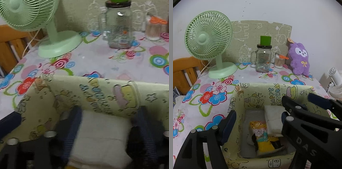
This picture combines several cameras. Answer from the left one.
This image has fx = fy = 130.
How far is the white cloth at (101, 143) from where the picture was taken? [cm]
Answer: 14.7 cm
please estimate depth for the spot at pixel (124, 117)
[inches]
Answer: 7.2 in
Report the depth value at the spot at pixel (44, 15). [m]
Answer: 0.305 m
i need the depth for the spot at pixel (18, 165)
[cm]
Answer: 5.9 cm
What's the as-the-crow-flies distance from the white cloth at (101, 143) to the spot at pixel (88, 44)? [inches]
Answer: 13.8 in
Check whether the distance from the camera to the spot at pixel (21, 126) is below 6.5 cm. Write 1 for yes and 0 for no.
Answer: 0
